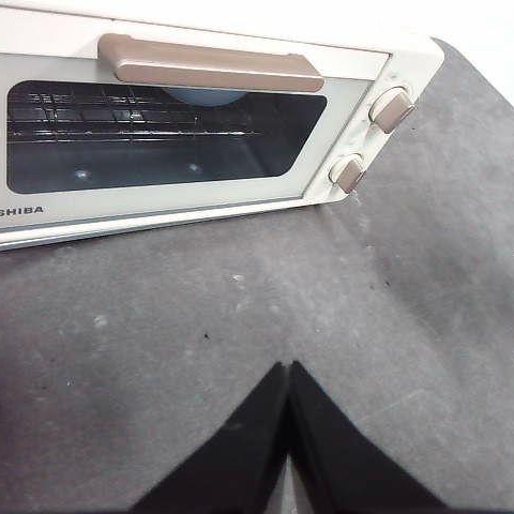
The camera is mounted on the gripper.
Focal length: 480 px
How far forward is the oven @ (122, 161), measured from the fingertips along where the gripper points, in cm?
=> Around 24.2 centimeters
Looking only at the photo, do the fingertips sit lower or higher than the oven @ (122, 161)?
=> Lower
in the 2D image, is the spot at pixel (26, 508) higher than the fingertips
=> No
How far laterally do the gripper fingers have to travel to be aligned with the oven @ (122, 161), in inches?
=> Left 4.7 inches
